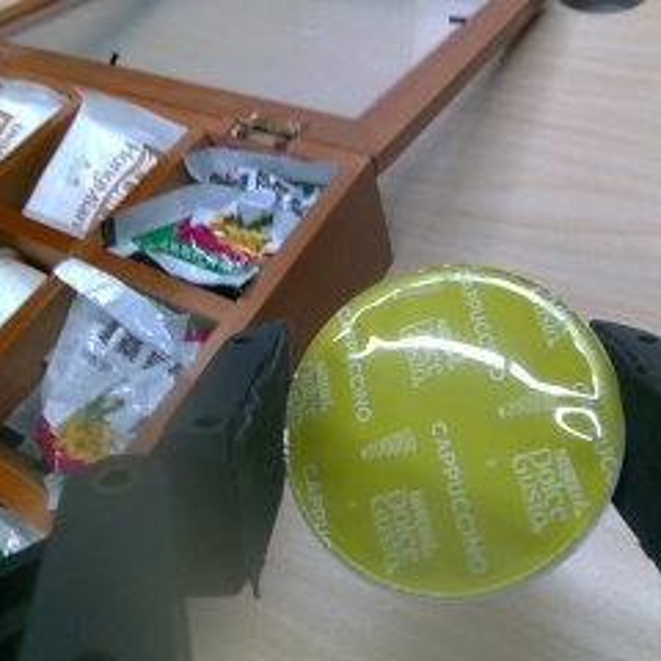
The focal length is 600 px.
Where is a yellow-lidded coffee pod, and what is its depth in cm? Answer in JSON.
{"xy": [455, 420], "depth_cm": 8.6}
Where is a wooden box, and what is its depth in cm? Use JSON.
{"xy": [161, 53], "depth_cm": 33.4}
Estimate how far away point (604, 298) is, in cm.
20.5
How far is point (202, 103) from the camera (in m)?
0.220
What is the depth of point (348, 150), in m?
0.191
